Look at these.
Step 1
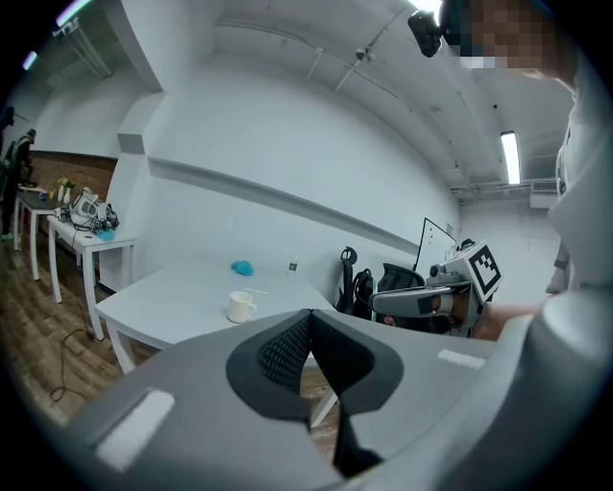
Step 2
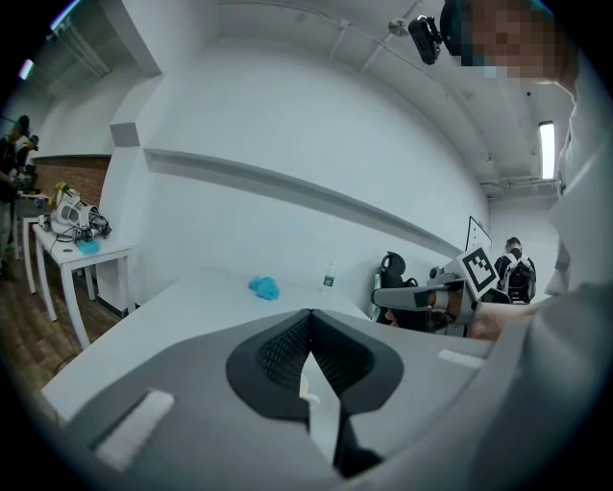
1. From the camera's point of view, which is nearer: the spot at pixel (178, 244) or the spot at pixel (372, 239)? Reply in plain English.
The spot at pixel (178, 244) sits closer.
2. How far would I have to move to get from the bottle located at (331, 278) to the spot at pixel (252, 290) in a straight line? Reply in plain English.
Somewhere around 0.50 meters.
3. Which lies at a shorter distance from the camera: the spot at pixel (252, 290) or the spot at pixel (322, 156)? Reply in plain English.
The spot at pixel (252, 290) is closer.
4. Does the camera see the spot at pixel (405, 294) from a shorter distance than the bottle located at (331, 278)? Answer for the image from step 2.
yes
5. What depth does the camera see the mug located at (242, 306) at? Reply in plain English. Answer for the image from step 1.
I'd say 0.47 meters.
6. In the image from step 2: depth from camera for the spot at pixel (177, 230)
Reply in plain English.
Depth: 0.90 meters.
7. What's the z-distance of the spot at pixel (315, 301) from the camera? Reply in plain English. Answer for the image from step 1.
That's 0.86 meters.
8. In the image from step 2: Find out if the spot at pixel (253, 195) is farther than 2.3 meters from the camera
no
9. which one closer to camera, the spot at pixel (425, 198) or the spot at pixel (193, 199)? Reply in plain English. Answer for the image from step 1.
It looks like the spot at pixel (193, 199) is nearer.
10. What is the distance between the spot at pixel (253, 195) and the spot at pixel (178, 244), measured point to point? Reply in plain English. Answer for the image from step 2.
Best guess: 0.71 meters.
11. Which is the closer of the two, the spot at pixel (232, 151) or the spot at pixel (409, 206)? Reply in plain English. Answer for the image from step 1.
Closer: the spot at pixel (232, 151)
